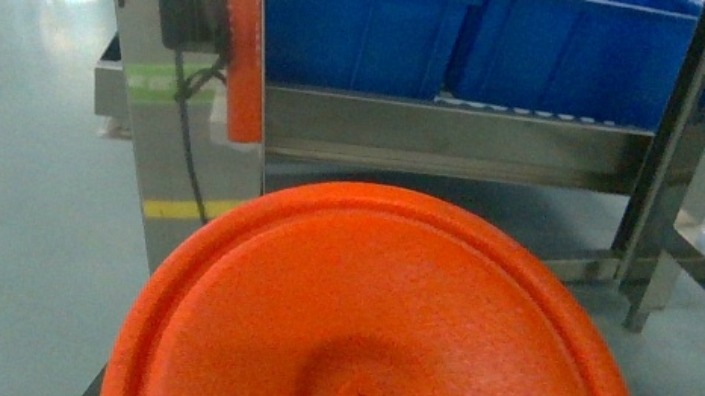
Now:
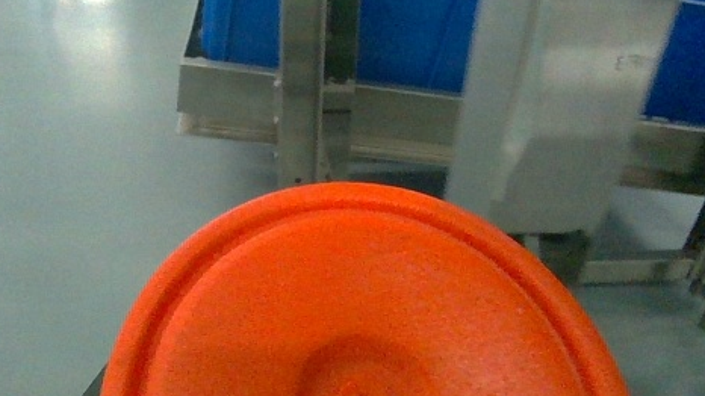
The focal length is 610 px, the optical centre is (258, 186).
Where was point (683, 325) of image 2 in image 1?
[610, 325]
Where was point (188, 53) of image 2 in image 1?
[107, 56]
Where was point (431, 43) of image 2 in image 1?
[350, 44]
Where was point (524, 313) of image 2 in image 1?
on the gripper
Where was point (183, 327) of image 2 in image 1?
moved
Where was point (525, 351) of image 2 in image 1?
on the gripper
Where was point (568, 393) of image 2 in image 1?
on the gripper
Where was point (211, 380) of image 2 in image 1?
moved
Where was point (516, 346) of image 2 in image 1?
on the gripper
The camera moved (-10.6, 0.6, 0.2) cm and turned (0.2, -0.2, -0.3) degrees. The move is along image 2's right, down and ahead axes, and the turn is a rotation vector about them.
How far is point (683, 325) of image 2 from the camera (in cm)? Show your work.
In image 1: (610, 325)
Lens distortion: small
Without the rotation = (610, 325) rotated by (-0.2, 0.2, 0.3) degrees = (612, 329)
Shift in x = 612 - 683 = -71 px
Pixels from centre = 612 - 258 = 354 px
Depth = (focal length * move right - pixels from centre * move ahead) / shift = (610 * (-10.6) - 354 * 0.2) / (-71) = (-6466 - 70.8) / (-71) = -6536.8 / (-71) = 92.1 cm
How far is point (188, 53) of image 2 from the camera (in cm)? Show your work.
In image 1: (107, 56)
Lens distortion: small
Without the rotation = (107, 56) rotated by (-0.2, 0.2, 0.3) degrees = (110, 58)
Shift in x = 110 - 188 = -78 px
Pixels from centre = 110 - 258 = -148 px
Depth = (focal length * move right - pixels from centre * move ahead) / shift = (610 * (-10.6) - (-148) * 0.2) / (-78) = (-6466 - (-29.6)) / (-78) = -6436.4 / (-78) = 82.5 cm
